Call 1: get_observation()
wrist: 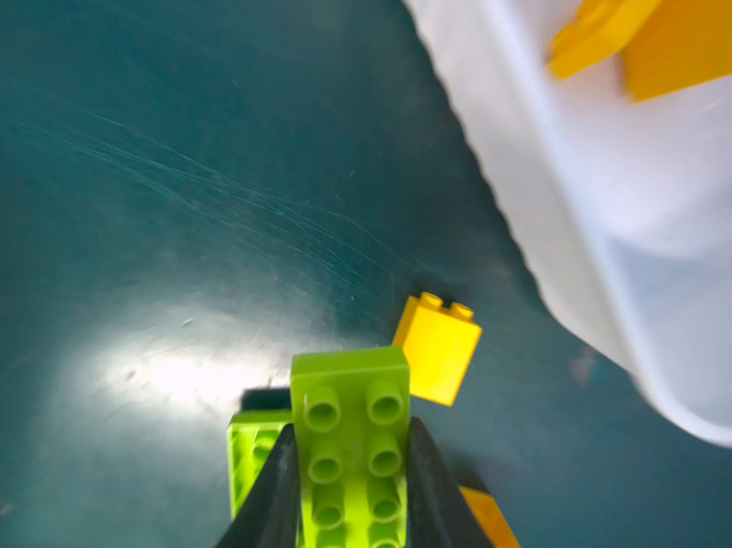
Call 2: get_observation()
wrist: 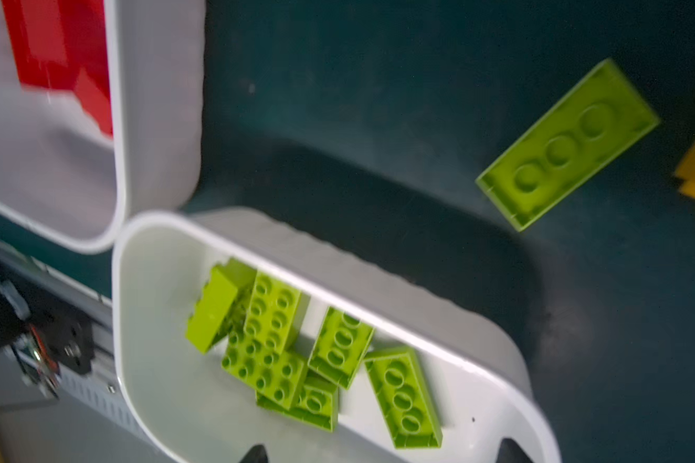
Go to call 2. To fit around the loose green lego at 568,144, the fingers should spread 3.2 cm.
